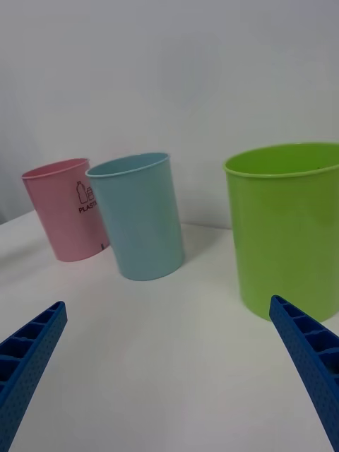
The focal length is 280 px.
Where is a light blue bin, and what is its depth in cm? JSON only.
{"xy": [141, 218], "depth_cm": 47.5}
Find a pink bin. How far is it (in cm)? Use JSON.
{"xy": [67, 212], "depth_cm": 61.6}
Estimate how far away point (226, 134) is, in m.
0.542
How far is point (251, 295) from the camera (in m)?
0.392
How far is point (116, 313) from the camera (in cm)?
47.1
